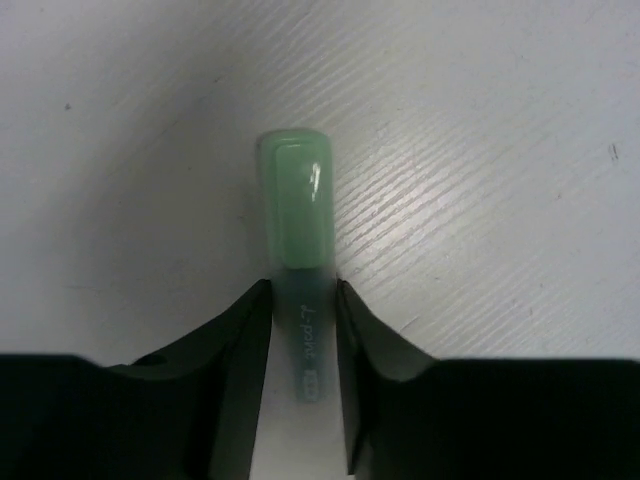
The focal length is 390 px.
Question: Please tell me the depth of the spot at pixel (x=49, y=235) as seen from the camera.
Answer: 140 millimetres

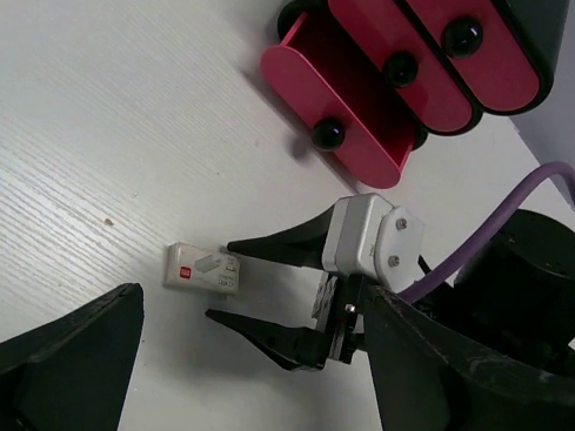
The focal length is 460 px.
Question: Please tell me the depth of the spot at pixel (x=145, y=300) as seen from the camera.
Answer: 327 millimetres

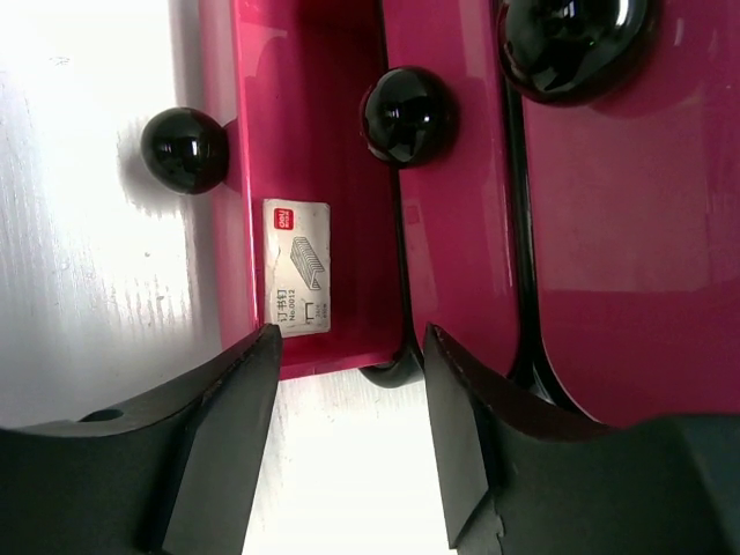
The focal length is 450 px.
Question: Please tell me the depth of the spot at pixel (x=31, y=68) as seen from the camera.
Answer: 167 millimetres

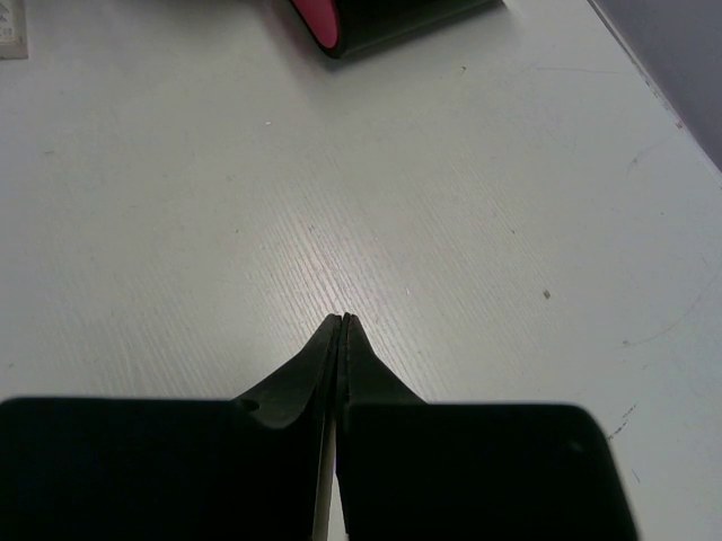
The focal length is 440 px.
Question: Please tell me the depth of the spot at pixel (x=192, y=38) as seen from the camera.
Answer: 346 millimetres

